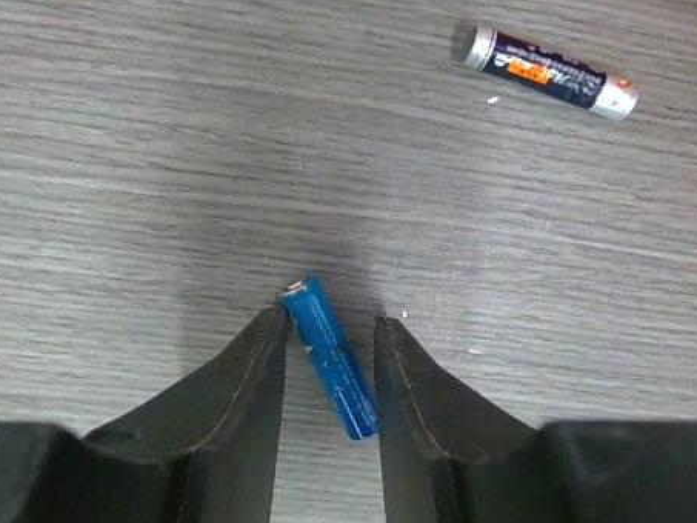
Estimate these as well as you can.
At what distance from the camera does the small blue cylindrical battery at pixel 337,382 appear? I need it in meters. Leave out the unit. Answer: 0.148
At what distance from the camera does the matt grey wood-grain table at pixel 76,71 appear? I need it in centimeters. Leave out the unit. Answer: 13.8
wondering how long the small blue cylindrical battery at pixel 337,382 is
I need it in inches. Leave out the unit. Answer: 1.7
